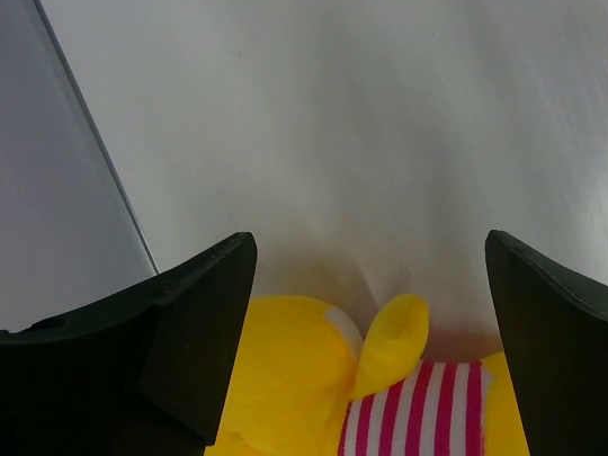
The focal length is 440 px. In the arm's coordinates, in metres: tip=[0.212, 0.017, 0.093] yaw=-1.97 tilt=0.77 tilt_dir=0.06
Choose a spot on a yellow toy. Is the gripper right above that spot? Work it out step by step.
Yellow toy: at (316, 391)
Going straight down, the gripper lands at: (432, 195)
Error right in the picture ≈ -0.033 m
Error up in the picture ≈ -0.078 m
Picture right, in the arm's axes = (cos(yaw), sin(yaw)) = (cos(-1.97), sin(-1.97)) = (-0.389, -0.921)
Picture up, in the arm's axes = (-sin(yaw), cos(yaw)) = (0.921, -0.389)
Move = error right × picture right + error up × picture up = -0.033 × (-0.389, -0.921) + (-0.078) × (0.921, -0.389) = (-0.059, 0.061) m
New position = tip + move = (0.212, 0.017) + (-0.059, 0.061) = (0.153, 0.078) m
Length of the move = √((-0.059)² + 0.061²) = 0.085 m
Lined up (within 0.02 m)? 0.085 ≥ 0.02, so no
